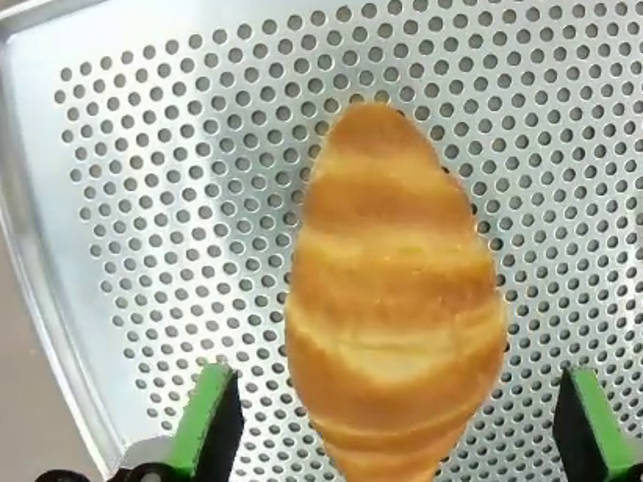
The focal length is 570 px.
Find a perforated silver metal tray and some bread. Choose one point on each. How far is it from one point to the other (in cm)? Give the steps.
Perforated silver metal tray: pixel (562, 46), depth: about 17.8 cm
Bread: pixel (395, 307), depth: about 14.9 cm
Difference across the image: about 9.8 cm
Depth difference = 17.8 - 14.9 = 2.9 cm
Distance = sqrt(difference across the image^2 + depth difference^2) = sqrt(9.8^2 + 2.9^2) = 10.2 cm
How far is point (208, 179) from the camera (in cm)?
17.9
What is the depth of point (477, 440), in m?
0.219
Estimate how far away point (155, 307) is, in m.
0.190
